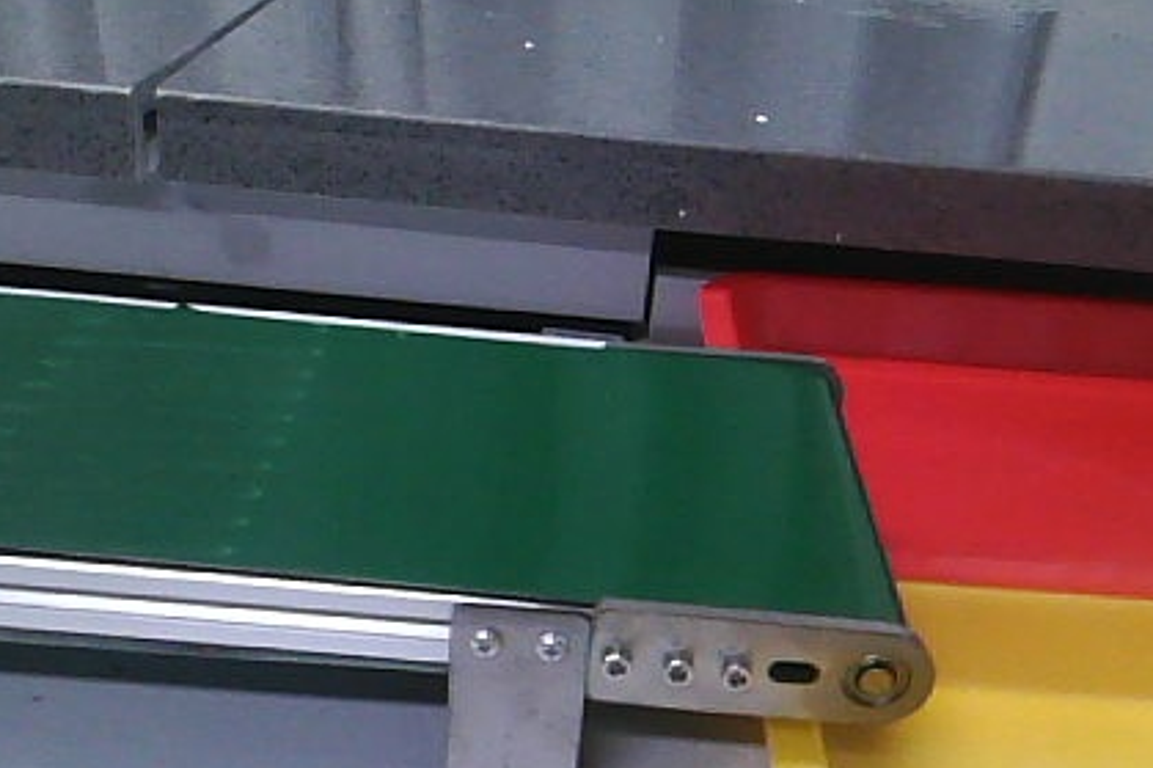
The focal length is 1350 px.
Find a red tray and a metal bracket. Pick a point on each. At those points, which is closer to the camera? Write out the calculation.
Red tray: at (1047, 439), depth ≈ 56.4 cm
Metal bracket: at (515, 656), depth ≈ 32.4 cm
Compare the depths: 32.4 < 56.4
Closer to the camera: metal bracket
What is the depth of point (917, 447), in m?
0.551
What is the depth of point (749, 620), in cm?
31.7
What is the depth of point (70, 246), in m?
0.628
